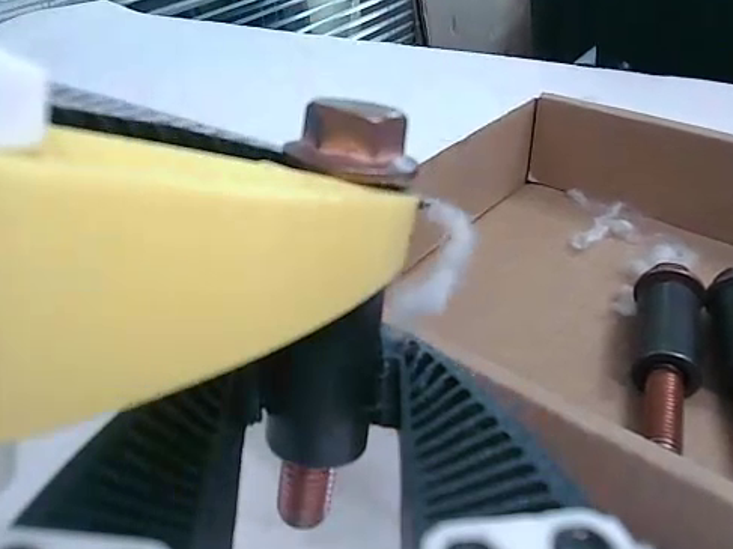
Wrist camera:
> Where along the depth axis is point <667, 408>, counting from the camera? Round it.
7 in
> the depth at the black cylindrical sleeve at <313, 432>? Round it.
5 in
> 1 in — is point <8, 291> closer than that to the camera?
nope
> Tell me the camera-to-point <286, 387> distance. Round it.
5 in
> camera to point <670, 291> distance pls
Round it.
8 in
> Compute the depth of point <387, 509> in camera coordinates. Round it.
7 in
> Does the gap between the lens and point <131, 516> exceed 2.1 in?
yep
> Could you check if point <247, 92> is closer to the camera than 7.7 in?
nope
